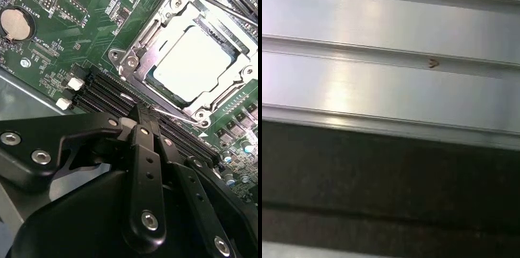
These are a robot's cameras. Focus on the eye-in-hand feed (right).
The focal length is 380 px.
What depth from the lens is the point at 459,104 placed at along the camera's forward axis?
220 mm

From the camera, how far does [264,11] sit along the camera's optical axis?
0.779 feet

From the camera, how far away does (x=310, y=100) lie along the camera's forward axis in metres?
0.229

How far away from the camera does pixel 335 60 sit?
0.231 meters

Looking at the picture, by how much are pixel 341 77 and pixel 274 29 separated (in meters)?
0.047

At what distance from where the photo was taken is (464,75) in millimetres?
222

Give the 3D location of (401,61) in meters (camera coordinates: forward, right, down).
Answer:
(0.227, 0.007, -0.039)

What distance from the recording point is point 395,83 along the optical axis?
0.226 m

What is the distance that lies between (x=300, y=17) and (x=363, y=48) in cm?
4.0

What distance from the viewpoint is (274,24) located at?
0.773ft

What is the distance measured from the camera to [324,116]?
0.227 metres

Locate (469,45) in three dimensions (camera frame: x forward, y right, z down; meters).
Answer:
(0.222, 0.046, -0.048)

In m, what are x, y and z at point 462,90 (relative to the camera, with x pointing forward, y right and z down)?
(0.221, 0.042, -0.022)

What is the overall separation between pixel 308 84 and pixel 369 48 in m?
0.041

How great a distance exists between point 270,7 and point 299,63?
0.121 ft

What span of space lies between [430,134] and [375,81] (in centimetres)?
4.4

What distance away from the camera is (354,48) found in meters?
0.230

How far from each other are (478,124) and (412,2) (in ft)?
0.266

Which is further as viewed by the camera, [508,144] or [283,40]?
[283,40]

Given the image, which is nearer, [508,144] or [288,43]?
[508,144]
